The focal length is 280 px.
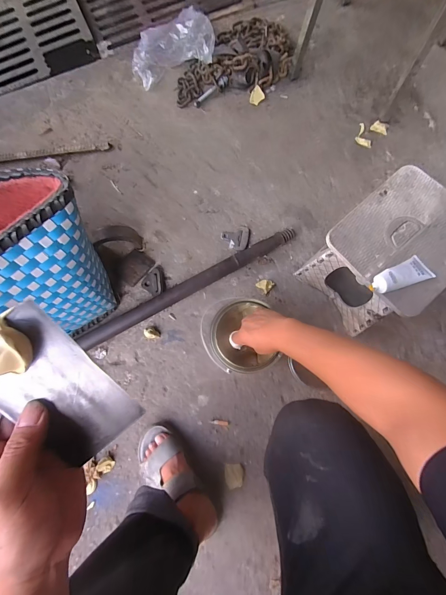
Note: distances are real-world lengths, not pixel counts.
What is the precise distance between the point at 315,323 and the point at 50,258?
0.622m

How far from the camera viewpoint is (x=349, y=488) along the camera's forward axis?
33.9 centimetres

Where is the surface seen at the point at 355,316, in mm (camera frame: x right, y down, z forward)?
(326, 47, 679)

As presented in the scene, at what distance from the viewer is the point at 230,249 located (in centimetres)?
79.5

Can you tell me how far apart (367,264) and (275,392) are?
1.235 ft

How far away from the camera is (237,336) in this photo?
0.517 metres

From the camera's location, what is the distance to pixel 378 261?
0.548m

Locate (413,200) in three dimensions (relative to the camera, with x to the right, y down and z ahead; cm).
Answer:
(39.4, -20.2, 57.4)

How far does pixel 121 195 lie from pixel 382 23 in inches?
47.00

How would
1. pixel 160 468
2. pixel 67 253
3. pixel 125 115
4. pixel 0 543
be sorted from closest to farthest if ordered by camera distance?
pixel 0 543
pixel 67 253
pixel 160 468
pixel 125 115

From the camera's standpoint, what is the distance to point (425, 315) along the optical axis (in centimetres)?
75.2

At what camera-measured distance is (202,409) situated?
0.690 metres

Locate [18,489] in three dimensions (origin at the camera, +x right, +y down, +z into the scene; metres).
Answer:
(-0.127, 0.120, 0.172)

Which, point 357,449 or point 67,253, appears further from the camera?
point 67,253

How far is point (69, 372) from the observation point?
0.215 meters

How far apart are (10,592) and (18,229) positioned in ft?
1.398

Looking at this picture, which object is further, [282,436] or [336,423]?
[282,436]

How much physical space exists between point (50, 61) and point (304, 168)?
1.004 metres

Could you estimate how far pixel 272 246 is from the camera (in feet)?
2.502

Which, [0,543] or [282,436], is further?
[282,436]

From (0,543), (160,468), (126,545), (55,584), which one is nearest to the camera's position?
(0,543)

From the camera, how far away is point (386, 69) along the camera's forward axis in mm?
961

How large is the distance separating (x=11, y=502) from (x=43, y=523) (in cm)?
2.5
